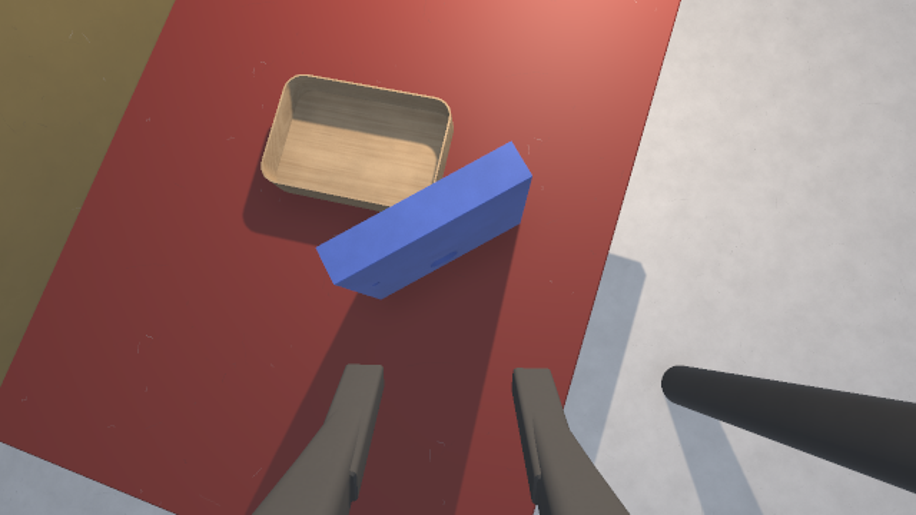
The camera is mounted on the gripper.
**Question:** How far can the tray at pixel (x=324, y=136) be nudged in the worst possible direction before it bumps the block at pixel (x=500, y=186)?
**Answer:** 24 millimetres.

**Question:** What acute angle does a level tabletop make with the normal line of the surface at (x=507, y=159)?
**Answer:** 90°.

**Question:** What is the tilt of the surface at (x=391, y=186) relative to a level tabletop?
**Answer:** 0°.

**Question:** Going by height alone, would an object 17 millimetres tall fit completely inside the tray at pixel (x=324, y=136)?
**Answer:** Yes.

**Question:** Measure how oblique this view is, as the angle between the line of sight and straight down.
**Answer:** 10°.

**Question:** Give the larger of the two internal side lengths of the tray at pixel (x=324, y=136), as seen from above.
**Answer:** 185 millimetres.

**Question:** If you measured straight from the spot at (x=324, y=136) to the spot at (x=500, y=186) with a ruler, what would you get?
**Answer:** 271 millimetres.

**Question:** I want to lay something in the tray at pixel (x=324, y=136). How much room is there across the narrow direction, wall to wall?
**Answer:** 123 millimetres.

